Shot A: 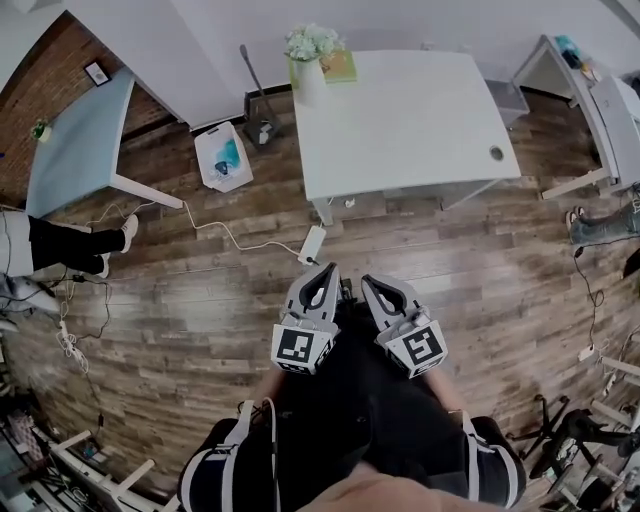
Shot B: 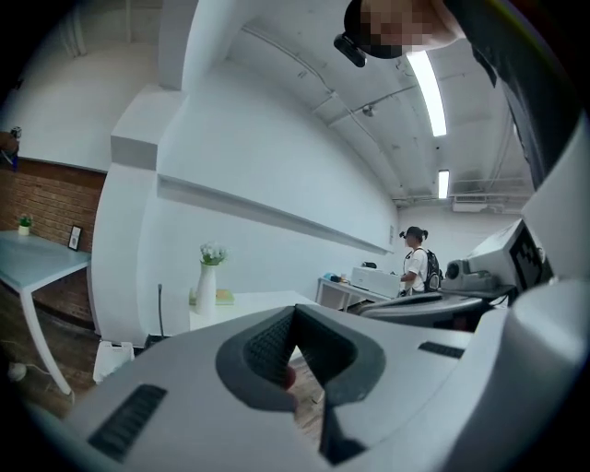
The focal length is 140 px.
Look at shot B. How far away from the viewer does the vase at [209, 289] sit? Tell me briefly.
The vase at [209, 289] lies at roughly 0.54 m from the camera.
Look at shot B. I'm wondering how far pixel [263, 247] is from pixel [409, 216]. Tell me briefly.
Pixel [409, 216] and pixel [263, 247] are 4.90 m apart.
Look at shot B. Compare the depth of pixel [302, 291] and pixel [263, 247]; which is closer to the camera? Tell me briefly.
Between pixel [263, 247] and pixel [302, 291], the nearer to the camera turns out to be pixel [263, 247].
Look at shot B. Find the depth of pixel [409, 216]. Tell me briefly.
Pixel [409, 216] appears at a camera distance of 3.85 m.
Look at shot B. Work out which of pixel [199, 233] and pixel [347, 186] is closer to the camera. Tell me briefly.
Between pixel [347, 186] and pixel [199, 233], the nearer to the camera turns out to be pixel [199, 233].
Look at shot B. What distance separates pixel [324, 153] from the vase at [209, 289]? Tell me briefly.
distance from pixel [324, 153] to the vase at [209, 289] is roughly 1.99 m
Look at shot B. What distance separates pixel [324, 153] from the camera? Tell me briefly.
Seen from the camera, pixel [324, 153] lies at a depth of 1.74 m.
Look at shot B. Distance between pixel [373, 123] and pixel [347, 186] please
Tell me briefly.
distance from pixel [373, 123] to pixel [347, 186] is roughly 1.19 m
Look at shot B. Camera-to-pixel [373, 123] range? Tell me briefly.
Relative to the camera, pixel [373, 123] sits at a depth of 1.73 m.
